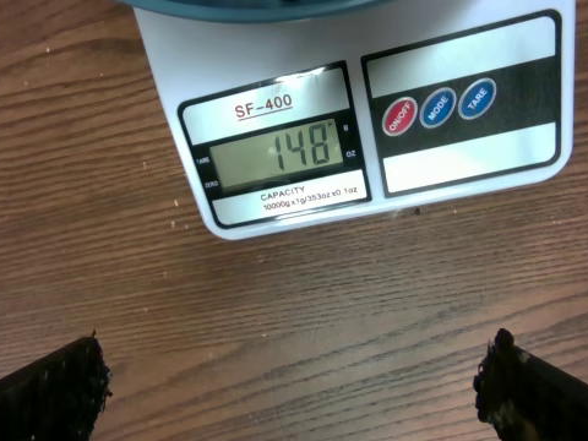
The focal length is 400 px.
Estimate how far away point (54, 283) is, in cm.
21.1
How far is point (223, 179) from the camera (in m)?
0.168
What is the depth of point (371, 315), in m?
0.198
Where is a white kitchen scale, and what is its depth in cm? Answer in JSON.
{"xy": [386, 108], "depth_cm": 15.1}
